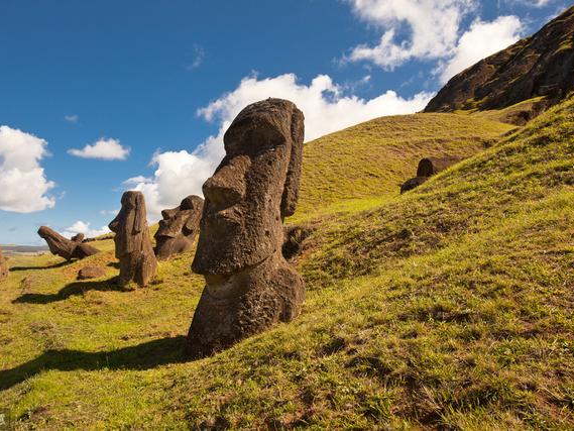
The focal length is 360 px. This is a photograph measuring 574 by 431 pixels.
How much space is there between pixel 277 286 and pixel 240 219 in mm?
1728

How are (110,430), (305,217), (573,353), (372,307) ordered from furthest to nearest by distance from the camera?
(305,217), (372,307), (110,430), (573,353)

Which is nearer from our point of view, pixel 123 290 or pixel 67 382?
pixel 67 382

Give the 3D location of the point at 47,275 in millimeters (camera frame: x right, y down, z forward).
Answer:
(-12407, 3085, 17951)

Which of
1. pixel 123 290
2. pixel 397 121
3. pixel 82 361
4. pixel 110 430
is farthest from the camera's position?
pixel 397 121

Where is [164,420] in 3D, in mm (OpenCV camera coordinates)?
(-1651, 2766, 4736)

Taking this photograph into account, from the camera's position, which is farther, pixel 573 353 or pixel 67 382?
pixel 67 382

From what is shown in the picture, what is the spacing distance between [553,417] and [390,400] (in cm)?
140

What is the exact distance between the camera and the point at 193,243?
2215cm

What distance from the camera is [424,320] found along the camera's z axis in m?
5.35

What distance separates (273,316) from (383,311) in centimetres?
253

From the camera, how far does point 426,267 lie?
7.97 m

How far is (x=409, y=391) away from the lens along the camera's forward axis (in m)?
3.96

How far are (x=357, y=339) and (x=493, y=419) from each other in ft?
7.13

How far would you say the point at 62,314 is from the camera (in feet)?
39.6

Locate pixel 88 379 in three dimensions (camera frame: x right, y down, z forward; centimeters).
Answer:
(-386, 317, 675)

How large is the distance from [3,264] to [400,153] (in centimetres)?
4010

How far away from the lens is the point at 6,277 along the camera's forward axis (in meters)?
18.6

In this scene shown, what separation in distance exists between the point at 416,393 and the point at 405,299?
2.71 metres

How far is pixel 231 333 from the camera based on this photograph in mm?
7316

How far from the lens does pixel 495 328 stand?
15.2 feet

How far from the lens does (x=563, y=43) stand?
75.3 meters

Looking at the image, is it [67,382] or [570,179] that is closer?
[67,382]
